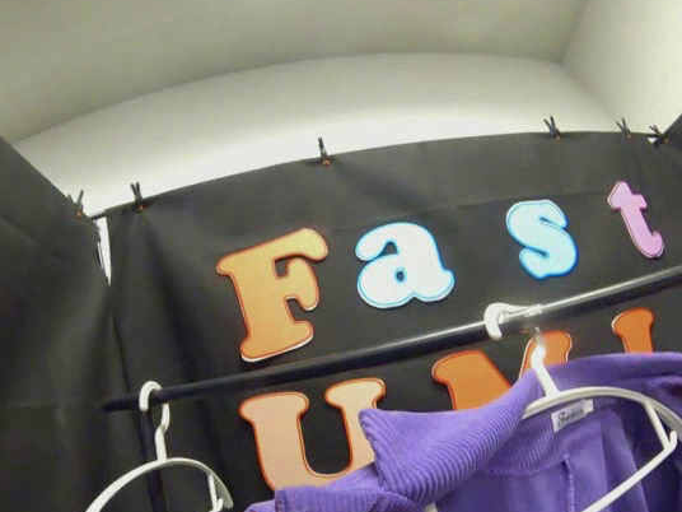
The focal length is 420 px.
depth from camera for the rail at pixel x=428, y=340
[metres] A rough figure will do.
0.30 m.
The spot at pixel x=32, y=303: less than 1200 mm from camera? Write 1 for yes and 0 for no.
1
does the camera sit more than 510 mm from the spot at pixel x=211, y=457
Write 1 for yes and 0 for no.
1
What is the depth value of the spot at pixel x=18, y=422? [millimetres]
406 mm.
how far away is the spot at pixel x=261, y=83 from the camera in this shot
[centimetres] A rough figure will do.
186 cm.
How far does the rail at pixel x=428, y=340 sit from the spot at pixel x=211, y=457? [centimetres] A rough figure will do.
73 cm.
